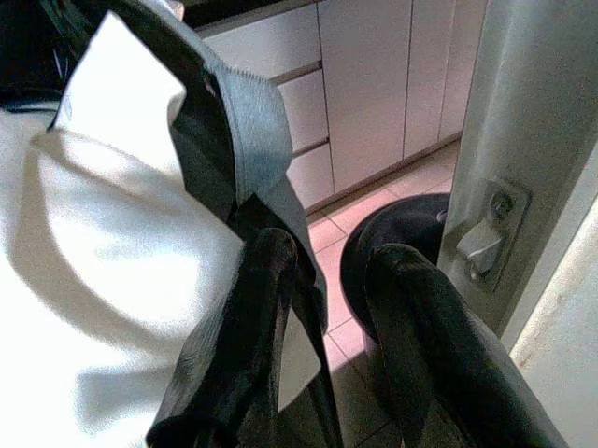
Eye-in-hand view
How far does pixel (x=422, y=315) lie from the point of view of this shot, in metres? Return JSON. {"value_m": 0.068}
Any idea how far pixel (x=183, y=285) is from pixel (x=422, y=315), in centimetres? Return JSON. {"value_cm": 6.0}
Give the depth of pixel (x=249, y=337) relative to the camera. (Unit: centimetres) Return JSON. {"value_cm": 6.2}
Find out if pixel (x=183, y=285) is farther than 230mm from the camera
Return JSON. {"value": false}
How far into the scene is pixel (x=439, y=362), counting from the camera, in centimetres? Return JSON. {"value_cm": 6.1}
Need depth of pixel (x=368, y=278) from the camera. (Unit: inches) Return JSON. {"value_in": 4.3}
